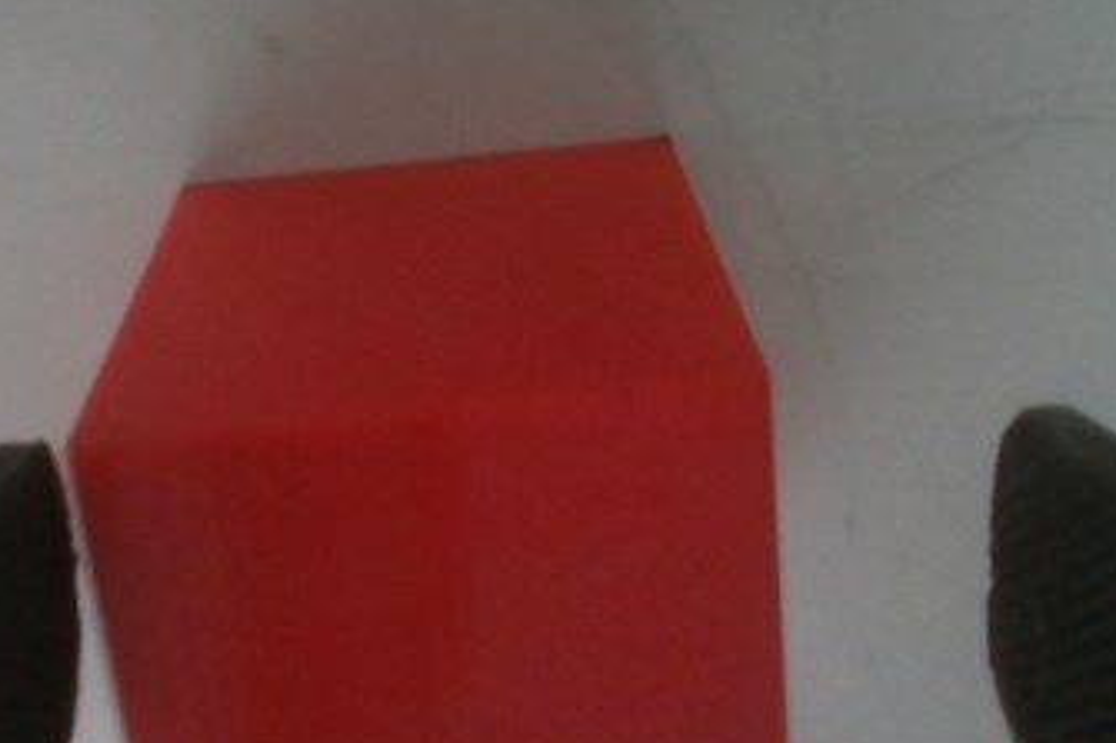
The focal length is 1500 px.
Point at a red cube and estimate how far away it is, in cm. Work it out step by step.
Pixel: (431, 434)
Edge pixels: (75, 474), (770, 445)
Apparent size = sqrt((770 - 75)^2 + (474 - 445)^2) = 696 px
Actual size ≈ 4.9 cm
Depth = focal length * actual size / apparent size = 1500 * 4.9 / 696 = 10.6 cm
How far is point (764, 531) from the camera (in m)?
0.108
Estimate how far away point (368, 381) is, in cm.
10.9
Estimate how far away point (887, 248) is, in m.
0.159
